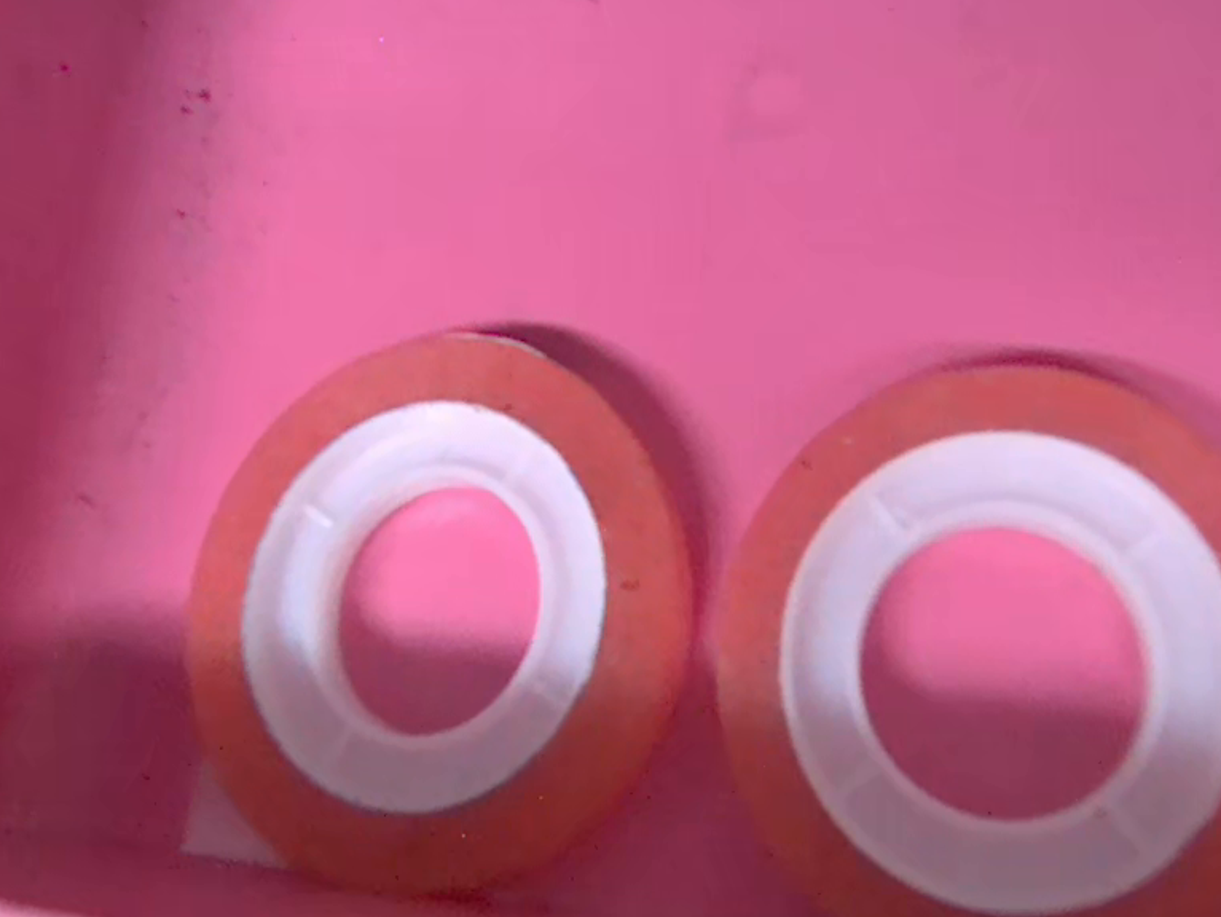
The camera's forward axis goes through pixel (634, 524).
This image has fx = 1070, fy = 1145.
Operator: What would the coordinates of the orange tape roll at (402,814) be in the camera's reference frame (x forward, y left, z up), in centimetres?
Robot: (10.7, 2.6, -2.8)
